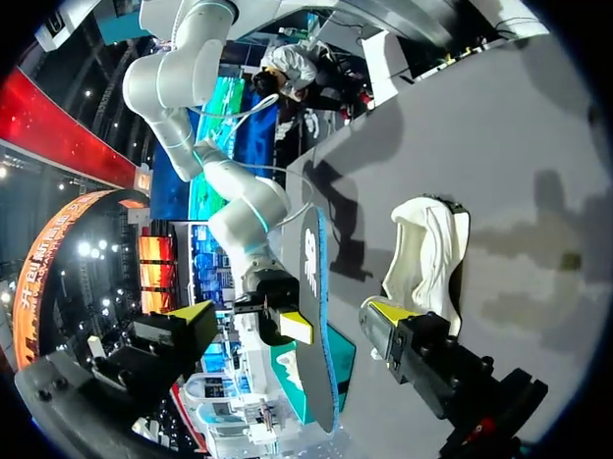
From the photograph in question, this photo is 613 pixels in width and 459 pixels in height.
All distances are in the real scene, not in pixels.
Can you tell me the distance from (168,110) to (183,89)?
10.7 cm

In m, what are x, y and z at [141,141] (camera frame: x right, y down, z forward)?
(-5.137, -2.789, 4.569)

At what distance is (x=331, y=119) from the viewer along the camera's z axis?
78.80 inches

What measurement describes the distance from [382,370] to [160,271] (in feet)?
21.690

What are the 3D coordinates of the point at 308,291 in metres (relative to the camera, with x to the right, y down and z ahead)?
(0.002, 0.057, 0.186)

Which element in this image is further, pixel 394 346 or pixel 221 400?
pixel 221 400

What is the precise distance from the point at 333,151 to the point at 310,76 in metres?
1.057

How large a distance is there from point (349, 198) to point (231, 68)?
198.37 inches

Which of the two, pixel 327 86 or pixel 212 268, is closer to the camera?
pixel 327 86

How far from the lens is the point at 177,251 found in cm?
542.4

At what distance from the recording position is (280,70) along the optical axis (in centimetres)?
114.7

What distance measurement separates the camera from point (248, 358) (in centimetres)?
404.0

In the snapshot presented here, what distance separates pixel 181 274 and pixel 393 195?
21.623 ft

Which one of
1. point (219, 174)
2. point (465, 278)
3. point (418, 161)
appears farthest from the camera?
point (219, 174)

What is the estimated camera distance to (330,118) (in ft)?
6.613

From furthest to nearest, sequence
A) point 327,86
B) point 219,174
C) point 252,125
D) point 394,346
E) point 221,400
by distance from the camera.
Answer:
1. point 221,400
2. point 252,125
3. point 327,86
4. point 219,174
5. point 394,346

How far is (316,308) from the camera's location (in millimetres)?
168

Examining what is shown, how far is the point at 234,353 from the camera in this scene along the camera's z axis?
4730 millimetres

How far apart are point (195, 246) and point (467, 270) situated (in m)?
6.400

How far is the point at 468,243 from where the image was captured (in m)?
0.245

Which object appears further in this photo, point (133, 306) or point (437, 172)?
point (133, 306)

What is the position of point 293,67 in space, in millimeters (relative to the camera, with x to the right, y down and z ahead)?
(-83, -1144, 1134)

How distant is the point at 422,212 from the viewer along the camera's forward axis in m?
0.231
